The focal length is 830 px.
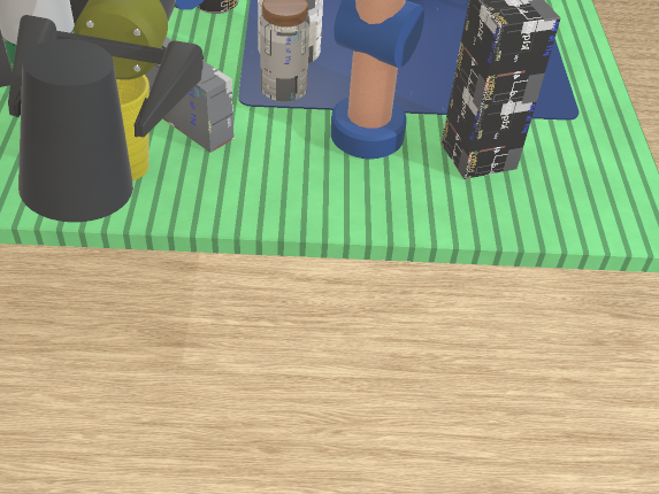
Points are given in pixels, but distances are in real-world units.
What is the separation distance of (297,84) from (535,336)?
912mm

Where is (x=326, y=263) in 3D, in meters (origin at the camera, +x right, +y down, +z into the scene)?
(-0.008, 0.037, 1.839)

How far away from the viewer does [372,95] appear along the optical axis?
96.1 cm

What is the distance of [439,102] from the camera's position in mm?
1091

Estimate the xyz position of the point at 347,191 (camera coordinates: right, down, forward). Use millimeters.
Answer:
(21, -65, 969)

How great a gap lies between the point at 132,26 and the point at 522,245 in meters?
0.504

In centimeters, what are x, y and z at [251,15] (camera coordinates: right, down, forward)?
(-11.3, -33.6, 121.1)

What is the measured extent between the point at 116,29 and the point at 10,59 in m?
0.354

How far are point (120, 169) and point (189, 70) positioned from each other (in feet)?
0.312

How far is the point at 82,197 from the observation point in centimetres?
53.2

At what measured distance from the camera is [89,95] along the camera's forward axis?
49.4 cm

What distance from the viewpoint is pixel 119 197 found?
55.2cm

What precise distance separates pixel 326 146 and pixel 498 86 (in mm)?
227

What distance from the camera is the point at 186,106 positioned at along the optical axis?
98.3 cm

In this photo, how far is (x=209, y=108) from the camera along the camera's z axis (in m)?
0.956

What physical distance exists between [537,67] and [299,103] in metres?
0.315

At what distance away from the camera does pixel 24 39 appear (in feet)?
1.892

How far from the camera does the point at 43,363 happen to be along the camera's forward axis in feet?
5.310
